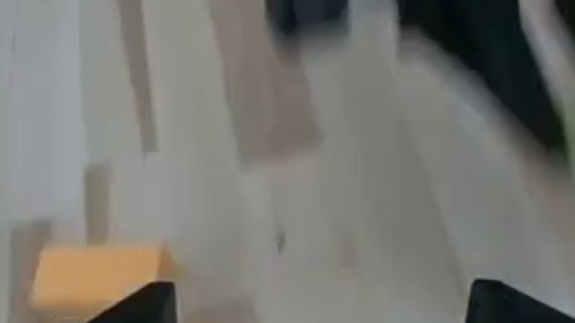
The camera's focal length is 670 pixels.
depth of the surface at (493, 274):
0.307 metres
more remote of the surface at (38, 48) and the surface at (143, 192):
The surface at (38, 48)
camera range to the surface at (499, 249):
0.313 metres
